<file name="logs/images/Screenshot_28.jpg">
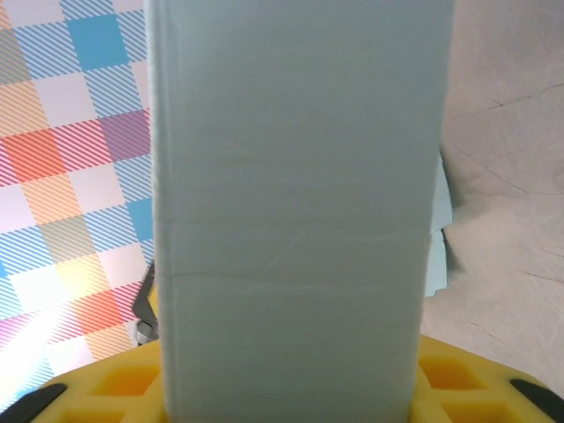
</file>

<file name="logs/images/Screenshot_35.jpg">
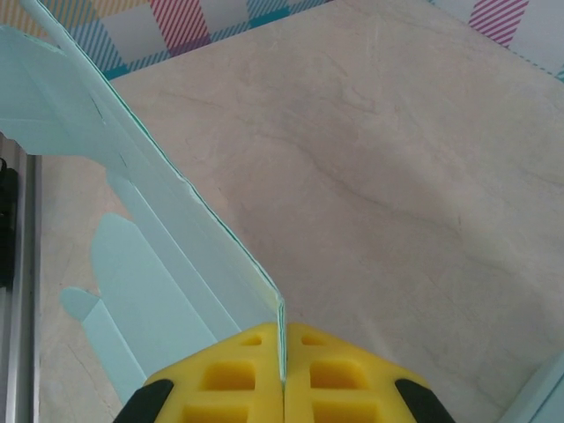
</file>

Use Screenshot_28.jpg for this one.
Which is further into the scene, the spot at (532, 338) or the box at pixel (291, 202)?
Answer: spot at (532, 338)
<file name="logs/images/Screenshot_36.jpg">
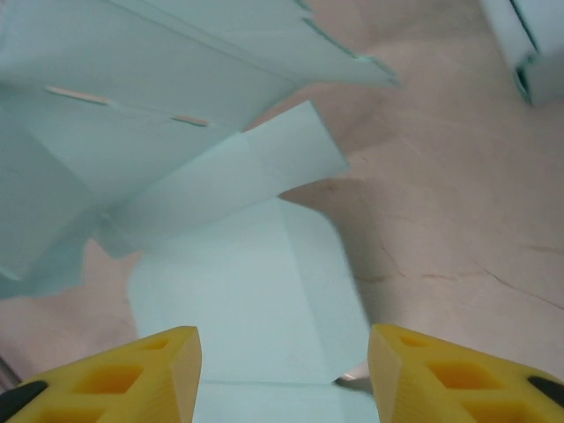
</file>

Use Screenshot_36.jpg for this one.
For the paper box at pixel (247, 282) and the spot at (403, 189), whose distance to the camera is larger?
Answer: paper box at pixel (247, 282)
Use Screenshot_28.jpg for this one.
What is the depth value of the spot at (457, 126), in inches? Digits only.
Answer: 8.9
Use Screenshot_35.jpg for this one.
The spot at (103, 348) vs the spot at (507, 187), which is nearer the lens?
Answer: spot at (103, 348)
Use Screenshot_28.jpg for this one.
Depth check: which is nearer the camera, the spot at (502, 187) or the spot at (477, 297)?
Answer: spot at (502, 187)
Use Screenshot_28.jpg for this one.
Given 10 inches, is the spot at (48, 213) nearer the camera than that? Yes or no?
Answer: no
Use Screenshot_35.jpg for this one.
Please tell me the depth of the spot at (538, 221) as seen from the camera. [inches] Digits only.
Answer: 13.8
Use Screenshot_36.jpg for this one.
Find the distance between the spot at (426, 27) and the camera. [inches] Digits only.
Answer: 6.3
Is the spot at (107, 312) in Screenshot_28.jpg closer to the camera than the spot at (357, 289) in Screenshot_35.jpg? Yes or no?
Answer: no
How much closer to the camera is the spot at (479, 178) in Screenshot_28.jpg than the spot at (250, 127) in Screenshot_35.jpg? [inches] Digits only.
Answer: 10.7
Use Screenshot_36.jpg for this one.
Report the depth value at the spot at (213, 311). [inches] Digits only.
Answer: 9.4
